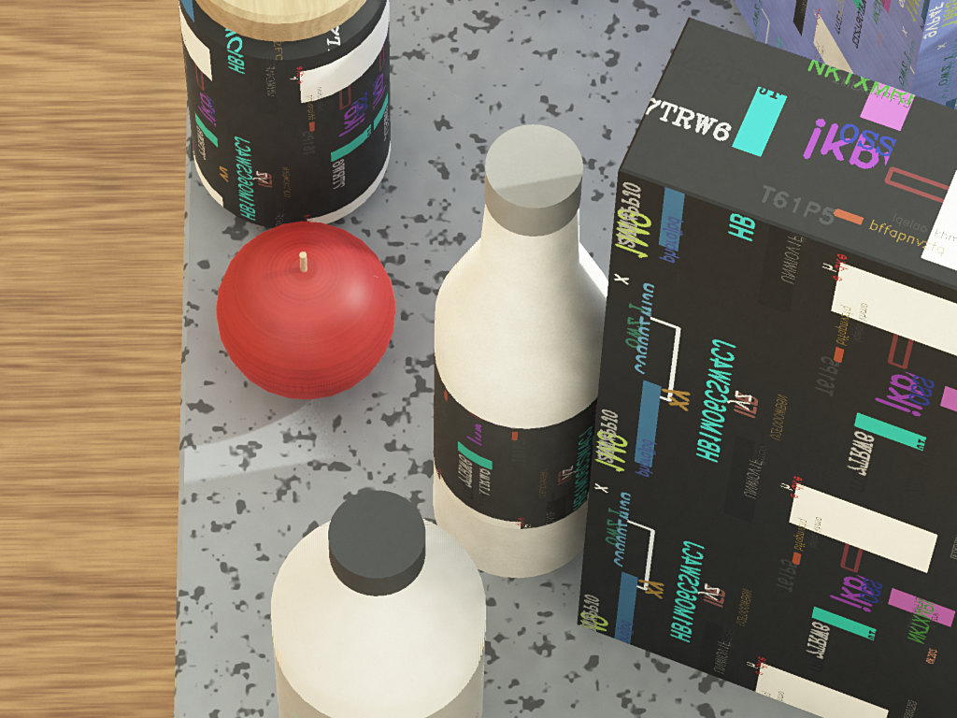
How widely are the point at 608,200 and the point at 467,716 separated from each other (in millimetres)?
260

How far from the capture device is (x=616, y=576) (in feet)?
4.175

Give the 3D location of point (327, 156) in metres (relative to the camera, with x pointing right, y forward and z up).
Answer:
(-0.055, 1.349, 0.073)

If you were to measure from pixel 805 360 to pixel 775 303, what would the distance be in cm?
2.9

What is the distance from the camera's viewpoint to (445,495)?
1.303 m

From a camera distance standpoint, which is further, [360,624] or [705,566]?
[705,566]

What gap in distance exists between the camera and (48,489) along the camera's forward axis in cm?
228.5

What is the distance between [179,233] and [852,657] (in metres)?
1.177

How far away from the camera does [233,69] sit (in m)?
1.300

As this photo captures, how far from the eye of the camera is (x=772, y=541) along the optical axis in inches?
47.43

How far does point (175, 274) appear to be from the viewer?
2.359 metres

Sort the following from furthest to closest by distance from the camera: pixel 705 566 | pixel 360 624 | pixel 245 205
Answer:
pixel 245 205 → pixel 705 566 → pixel 360 624

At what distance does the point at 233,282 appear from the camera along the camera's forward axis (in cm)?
132.7

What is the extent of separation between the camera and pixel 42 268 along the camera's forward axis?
2.359 meters

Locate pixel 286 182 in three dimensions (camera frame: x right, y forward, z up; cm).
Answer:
(-7.0, 135.9, 6.4)

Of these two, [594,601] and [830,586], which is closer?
[830,586]

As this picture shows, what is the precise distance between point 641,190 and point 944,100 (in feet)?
0.942

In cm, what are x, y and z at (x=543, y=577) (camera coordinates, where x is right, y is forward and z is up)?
(2.3, 132.8, -7.8)

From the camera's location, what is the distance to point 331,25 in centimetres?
128.3

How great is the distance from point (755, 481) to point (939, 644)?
0.313ft

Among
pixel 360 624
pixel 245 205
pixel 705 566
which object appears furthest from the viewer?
pixel 245 205

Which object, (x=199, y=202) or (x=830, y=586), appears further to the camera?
(x=199, y=202)
